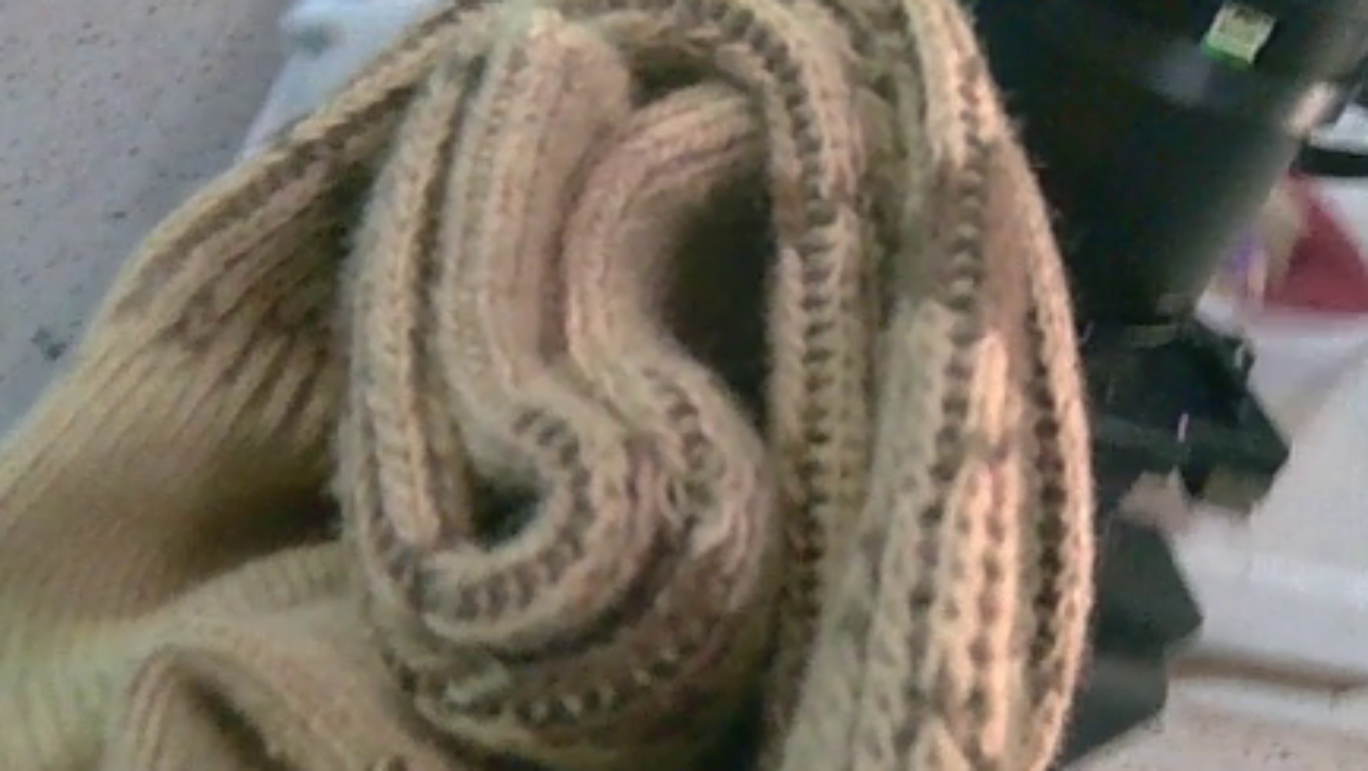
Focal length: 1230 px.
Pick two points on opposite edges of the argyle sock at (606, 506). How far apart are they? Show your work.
True size ≈ 5.6 cm
Edge pixels: (56, 382), (1088, 616)
Size in pixels = √((1088 - 56)² + (616 - 382)²) = 1058 px
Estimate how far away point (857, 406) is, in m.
0.060
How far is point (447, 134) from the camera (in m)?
0.065
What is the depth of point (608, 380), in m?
0.060
